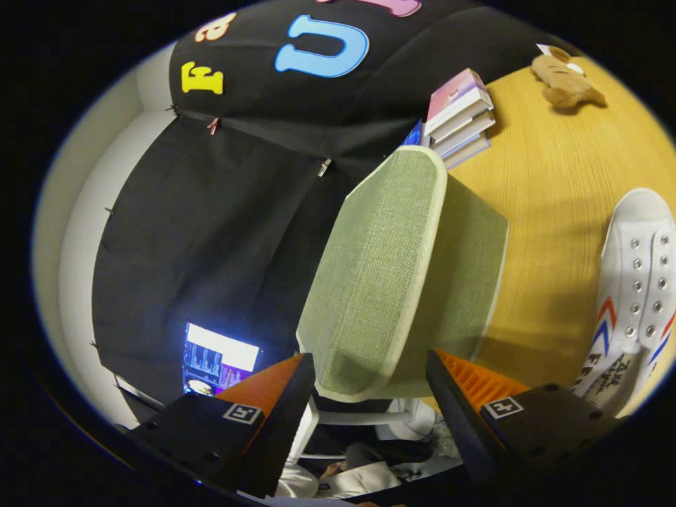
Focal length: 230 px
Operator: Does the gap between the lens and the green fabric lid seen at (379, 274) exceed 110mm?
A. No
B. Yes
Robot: B
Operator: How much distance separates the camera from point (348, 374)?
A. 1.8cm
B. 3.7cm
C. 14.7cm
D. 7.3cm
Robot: C
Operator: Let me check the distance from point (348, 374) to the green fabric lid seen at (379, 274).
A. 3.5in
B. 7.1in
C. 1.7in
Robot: A
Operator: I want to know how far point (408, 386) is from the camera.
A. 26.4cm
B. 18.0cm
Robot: B
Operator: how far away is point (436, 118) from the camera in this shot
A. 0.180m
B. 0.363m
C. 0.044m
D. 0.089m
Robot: B
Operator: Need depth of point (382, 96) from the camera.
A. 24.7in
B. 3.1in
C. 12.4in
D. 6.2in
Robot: A
